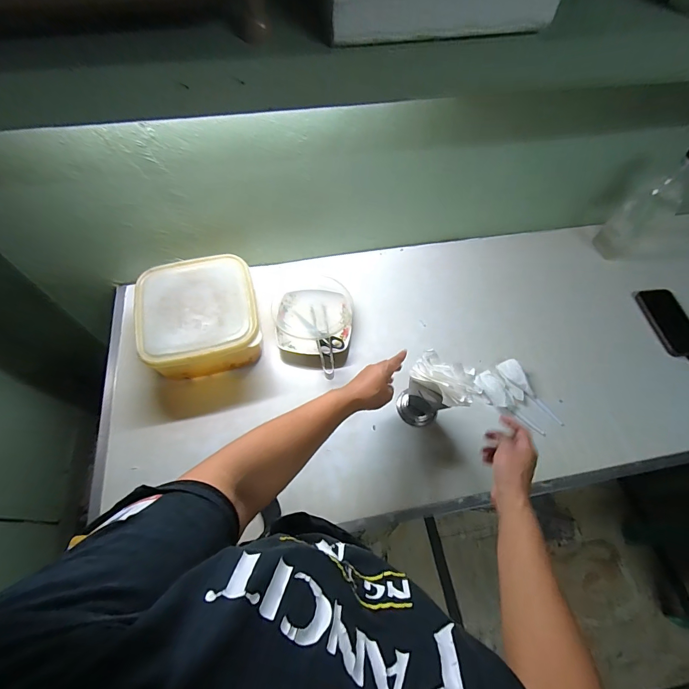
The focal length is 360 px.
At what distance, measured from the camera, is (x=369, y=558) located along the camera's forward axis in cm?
33.5

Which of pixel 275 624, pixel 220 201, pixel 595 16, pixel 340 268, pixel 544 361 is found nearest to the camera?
pixel 275 624

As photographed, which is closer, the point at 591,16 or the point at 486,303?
the point at 591,16

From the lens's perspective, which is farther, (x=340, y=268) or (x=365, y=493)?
(x=340, y=268)

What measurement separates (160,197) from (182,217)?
50 millimetres

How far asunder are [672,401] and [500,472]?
0.472 m

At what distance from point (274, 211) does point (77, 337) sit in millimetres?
836

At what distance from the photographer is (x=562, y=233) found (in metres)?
0.897

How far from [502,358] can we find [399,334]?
20.9cm

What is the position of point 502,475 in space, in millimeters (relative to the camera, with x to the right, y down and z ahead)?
(213, 176, 494)

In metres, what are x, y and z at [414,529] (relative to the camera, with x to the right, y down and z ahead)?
(0.232, 0.613, 1.220)

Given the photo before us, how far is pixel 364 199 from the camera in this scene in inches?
29.04

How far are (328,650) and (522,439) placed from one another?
424mm

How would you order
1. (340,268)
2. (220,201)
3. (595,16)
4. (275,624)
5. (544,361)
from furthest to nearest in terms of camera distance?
1. (340,268)
2. (544,361)
3. (220,201)
4. (595,16)
5. (275,624)

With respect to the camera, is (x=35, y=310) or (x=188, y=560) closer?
(x=188, y=560)

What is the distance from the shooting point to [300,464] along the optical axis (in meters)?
0.425

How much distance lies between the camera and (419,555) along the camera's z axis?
3.932ft

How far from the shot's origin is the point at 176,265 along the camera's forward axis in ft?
2.279

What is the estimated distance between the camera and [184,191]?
0.618m

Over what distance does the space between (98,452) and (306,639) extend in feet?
1.923

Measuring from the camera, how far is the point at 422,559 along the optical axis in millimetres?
1196

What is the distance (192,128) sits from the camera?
54.6 cm

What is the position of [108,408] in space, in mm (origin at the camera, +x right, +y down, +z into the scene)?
(-435, 118, 666)
